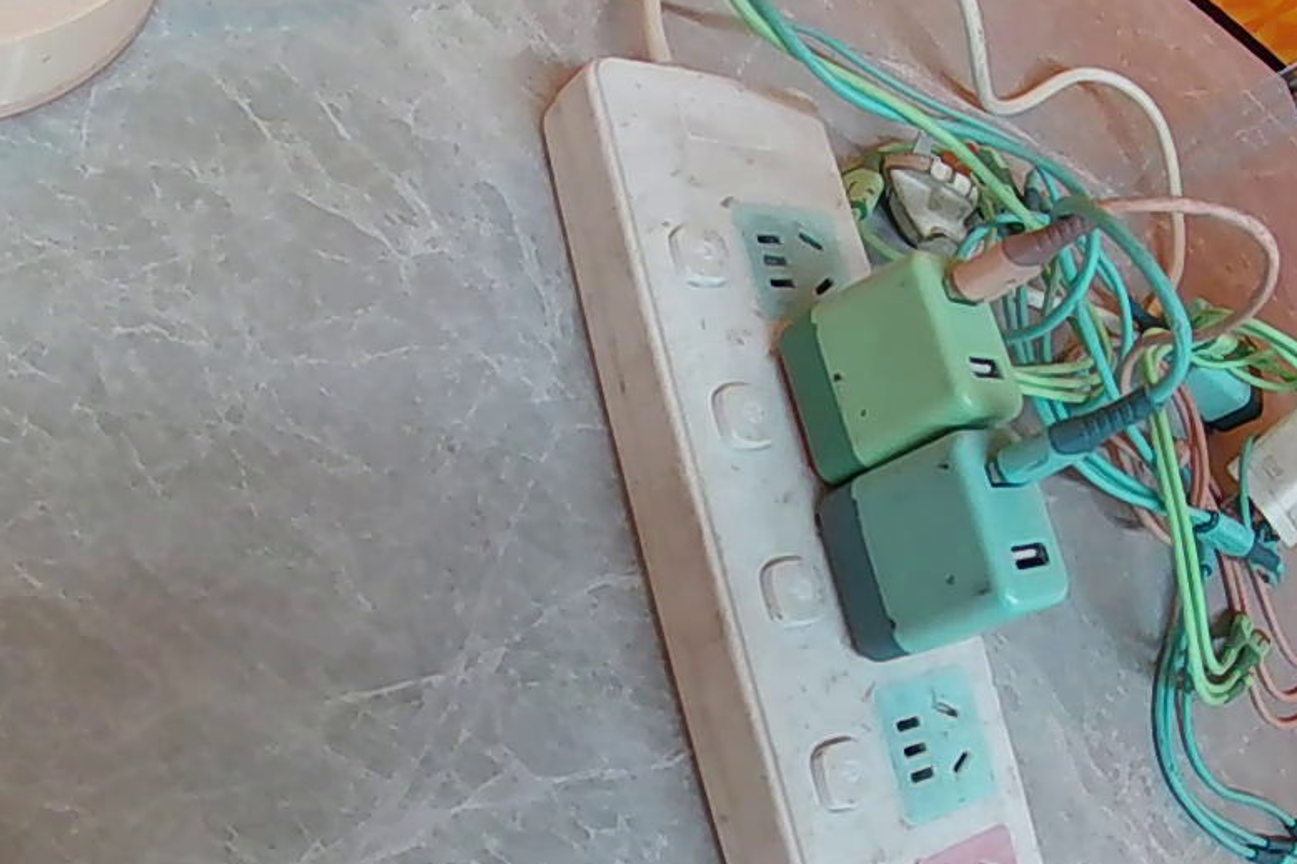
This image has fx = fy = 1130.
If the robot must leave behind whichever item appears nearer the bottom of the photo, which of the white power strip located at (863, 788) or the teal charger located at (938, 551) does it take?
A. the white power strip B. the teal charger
B.

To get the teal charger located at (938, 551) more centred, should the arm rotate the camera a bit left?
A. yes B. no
B.

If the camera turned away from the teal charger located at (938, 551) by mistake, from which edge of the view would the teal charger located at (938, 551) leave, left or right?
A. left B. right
B.

